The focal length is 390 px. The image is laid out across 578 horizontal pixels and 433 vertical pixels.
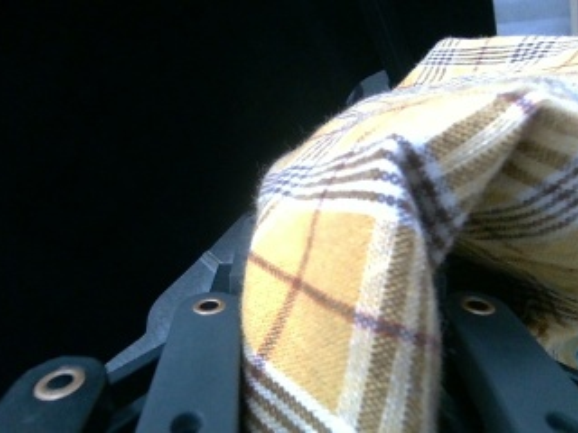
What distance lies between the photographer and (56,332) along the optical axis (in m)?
1.015

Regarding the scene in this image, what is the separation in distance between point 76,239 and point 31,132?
27.6 centimetres

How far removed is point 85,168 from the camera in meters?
0.947

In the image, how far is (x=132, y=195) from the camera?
1037 millimetres

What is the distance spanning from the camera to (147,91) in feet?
3.227

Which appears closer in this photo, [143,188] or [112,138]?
[112,138]

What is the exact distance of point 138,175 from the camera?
3.380 feet

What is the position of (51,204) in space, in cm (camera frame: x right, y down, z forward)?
(-56.7, -2.8, 92.2)

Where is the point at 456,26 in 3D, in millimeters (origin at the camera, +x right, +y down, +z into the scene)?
(570, -651, 1342)

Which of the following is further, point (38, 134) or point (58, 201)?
point (58, 201)

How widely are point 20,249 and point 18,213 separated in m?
0.089

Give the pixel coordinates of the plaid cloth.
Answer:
(335, 305)

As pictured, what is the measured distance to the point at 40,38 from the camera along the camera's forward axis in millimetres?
816

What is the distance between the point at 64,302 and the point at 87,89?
542 mm

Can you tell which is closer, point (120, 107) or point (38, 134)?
point (38, 134)

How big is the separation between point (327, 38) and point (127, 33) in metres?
0.654

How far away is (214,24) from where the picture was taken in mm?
1040

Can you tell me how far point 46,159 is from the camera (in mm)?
887
